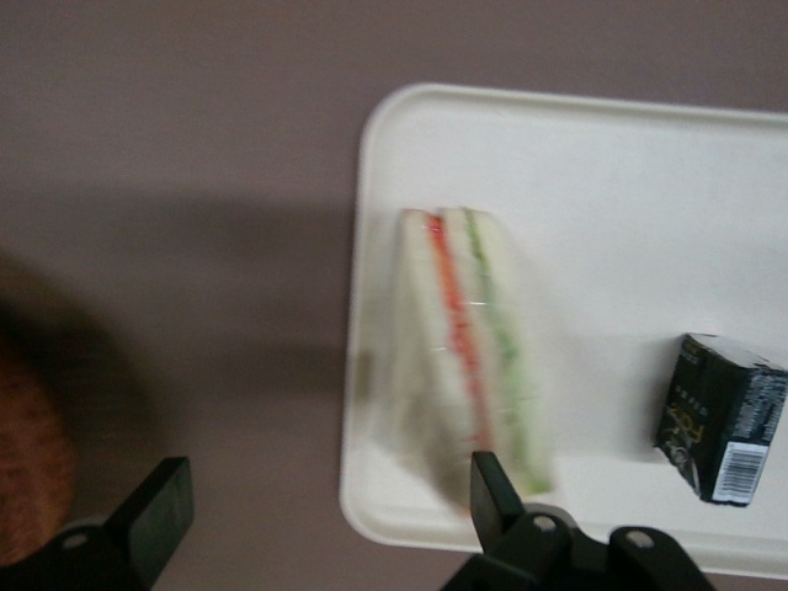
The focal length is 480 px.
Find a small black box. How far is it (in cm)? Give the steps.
Pixel: (719, 420)
Edges: (697, 496), (740, 345)
Size in pixels = √((740 - 697)² + (496 - 345)²) = 157 px
Real size ≈ 8.1 cm
Distance = focal length × real size / size in pixels = 480 × 8.1 / 157 = 24.8 cm
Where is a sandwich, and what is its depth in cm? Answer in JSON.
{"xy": [473, 346], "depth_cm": 21.1}
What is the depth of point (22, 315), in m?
0.28
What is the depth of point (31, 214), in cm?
27.0
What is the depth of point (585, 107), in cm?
24.8
